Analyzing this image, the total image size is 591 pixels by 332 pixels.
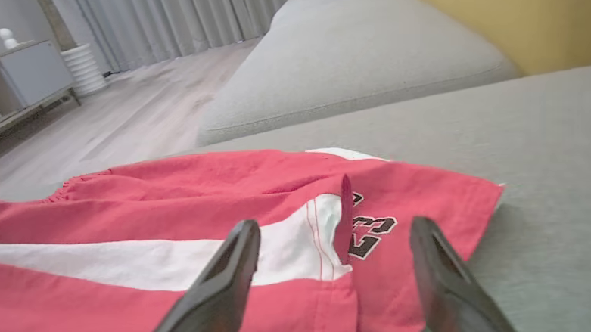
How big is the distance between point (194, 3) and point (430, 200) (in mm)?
3837

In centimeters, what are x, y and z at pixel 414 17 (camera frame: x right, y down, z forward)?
(27.9, -34.8, 88.3)

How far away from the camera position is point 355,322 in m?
0.141

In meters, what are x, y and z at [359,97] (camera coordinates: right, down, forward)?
(0.103, -0.109, 0.598)

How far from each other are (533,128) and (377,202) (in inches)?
6.61

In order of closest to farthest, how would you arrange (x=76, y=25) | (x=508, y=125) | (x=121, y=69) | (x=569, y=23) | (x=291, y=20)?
(x=508, y=125)
(x=569, y=23)
(x=291, y=20)
(x=76, y=25)
(x=121, y=69)

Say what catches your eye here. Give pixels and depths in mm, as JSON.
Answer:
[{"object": "garment", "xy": [71, 262], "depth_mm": 210}]

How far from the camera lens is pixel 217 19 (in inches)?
143.48

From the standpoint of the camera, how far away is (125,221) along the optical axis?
9.00 inches

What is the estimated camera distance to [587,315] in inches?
5.79

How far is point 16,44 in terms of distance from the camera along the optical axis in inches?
108.25

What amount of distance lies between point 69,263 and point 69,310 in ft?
0.104

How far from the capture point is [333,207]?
0.172 meters

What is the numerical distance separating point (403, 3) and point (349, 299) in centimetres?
110.2

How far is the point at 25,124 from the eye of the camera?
9.573ft

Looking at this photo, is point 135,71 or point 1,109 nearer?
point 1,109

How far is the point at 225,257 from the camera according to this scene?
3.69 inches

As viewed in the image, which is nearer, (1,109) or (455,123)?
(455,123)
